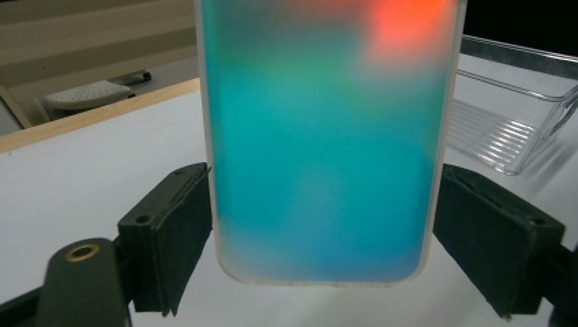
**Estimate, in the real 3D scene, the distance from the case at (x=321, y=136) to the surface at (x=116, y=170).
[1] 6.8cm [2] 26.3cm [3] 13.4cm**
2

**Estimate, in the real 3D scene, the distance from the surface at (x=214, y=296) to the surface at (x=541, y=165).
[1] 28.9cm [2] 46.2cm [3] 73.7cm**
1

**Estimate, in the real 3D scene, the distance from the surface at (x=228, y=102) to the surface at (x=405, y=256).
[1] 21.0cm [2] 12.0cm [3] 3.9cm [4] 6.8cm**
4

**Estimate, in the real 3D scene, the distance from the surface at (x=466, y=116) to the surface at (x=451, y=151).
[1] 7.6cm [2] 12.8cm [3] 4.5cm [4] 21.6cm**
1

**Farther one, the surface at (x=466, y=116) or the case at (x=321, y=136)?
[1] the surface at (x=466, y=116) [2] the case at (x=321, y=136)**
1

